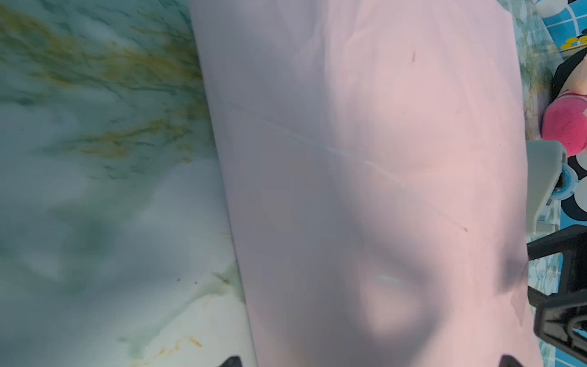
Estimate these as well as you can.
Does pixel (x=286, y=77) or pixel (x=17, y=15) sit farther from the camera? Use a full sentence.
Between pixel (x=286, y=77) and pixel (x=17, y=15), the more distant from the lens is pixel (x=17, y=15).

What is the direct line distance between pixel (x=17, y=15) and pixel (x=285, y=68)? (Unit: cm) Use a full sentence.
The Euclidean distance from pixel (x=17, y=15) to pixel (x=285, y=68) measures 7.9 centimetres.

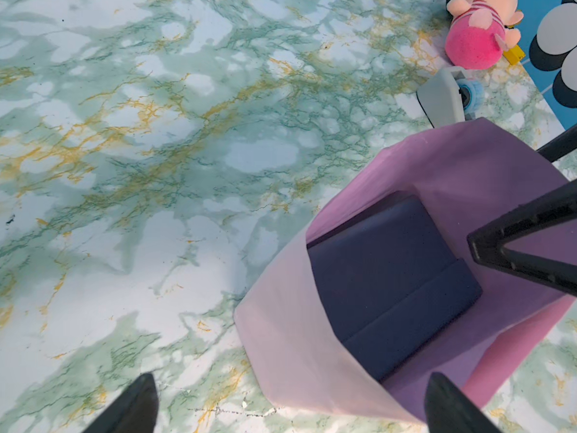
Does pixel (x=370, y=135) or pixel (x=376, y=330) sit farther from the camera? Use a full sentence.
Between pixel (x=370, y=135) and pixel (x=376, y=330), the more distant from the lens is pixel (x=370, y=135).

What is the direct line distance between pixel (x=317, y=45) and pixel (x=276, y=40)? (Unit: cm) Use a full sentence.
The Euclidean distance from pixel (x=317, y=45) to pixel (x=276, y=40) measures 6.0 centimetres.

